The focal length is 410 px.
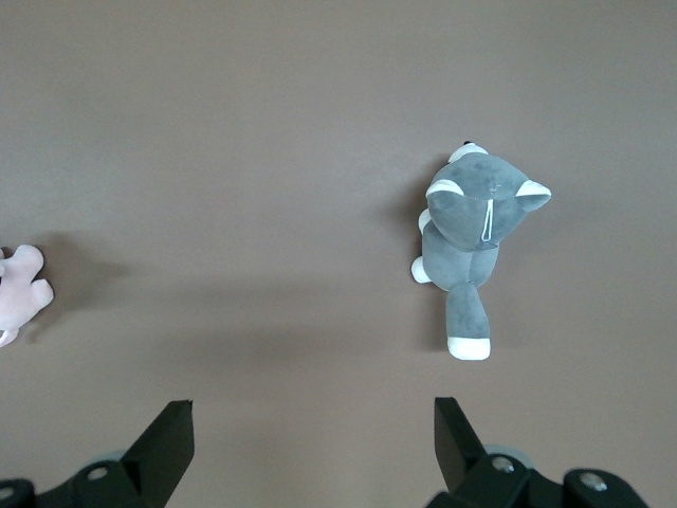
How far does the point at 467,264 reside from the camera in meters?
0.518

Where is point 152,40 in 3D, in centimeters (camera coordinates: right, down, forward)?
(-27.0, -30.8, 58.2)

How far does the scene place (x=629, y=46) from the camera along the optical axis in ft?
1.921

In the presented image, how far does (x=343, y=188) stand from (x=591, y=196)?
1.215 ft

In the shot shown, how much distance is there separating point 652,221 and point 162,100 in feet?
2.450

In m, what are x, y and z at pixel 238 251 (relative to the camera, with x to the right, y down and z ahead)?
(-0.153, -0.006, 0.610)

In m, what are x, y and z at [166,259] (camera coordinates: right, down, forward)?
(-0.261, 0.006, 0.610)

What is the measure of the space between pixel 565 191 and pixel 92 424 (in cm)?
80.6

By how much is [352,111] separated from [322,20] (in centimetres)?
13.5

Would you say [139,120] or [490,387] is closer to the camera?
[139,120]

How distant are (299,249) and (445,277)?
214mm

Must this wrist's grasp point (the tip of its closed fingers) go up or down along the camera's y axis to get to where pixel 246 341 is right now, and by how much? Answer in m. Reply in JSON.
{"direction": "down", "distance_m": 0.070}

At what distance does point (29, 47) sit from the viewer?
582 millimetres

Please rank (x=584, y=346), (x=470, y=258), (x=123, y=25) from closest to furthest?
(x=470, y=258)
(x=123, y=25)
(x=584, y=346)

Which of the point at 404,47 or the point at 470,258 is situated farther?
the point at 404,47

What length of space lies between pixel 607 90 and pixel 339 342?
0.542 metres

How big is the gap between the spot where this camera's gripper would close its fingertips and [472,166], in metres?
0.377

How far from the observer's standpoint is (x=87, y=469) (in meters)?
0.104

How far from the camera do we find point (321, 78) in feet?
1.928

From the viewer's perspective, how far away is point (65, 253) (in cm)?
60.8

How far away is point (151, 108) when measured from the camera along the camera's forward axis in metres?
0.590

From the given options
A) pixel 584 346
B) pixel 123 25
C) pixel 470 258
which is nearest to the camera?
pixel 470 258

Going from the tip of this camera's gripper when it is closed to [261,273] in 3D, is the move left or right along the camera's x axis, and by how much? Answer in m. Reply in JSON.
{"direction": "left", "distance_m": 0.108}

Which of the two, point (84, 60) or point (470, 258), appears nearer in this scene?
point (470, 258)

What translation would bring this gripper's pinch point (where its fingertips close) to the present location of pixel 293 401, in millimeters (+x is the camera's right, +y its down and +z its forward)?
(-63, 166, 467)

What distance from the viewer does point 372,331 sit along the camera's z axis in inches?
24.48

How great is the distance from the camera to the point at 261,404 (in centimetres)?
63.1
